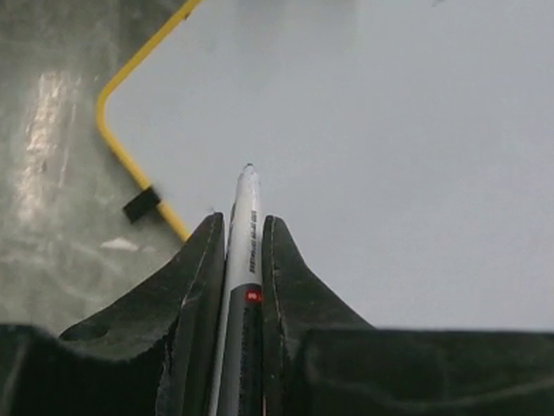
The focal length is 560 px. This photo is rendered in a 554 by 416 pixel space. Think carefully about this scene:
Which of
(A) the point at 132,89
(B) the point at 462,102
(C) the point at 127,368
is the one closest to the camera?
(C) the point at 127,368

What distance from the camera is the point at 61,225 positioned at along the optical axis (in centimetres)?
39.2

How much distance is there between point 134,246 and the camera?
0.40 meters

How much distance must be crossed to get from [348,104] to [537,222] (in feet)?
0.42

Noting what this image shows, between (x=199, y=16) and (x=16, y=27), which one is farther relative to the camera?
(x=16, y=27)

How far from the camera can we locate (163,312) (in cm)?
8.7

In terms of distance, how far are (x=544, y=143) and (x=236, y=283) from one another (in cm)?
24.9

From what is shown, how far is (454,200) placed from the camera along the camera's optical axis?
0.33m

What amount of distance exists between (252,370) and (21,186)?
33.6 centimetres

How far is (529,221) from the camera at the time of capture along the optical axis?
0.32 metres

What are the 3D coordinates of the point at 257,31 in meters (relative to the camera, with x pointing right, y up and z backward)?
(-0.012, 0.112, -0.345)

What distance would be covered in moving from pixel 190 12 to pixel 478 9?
0.18 meters

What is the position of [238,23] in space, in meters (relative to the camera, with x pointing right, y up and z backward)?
(-0.025, 0.118, -0.347)

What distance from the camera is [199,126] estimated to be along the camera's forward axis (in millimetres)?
368

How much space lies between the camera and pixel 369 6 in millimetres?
323

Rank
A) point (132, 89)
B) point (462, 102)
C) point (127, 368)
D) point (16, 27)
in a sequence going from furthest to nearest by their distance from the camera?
point (16, 27) > point (132, 89) > point (462, 102) > point (127, 368)

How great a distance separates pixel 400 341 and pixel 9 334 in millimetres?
24

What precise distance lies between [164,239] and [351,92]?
6.77 inches

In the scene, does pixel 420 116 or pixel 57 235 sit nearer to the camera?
pixel 420 116

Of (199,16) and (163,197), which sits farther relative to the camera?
(163,197)

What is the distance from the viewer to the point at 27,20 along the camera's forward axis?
1.334 ft

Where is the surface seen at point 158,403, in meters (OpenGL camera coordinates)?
(-0.013, -0.021, -0.062)

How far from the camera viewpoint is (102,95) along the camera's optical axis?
383 mm
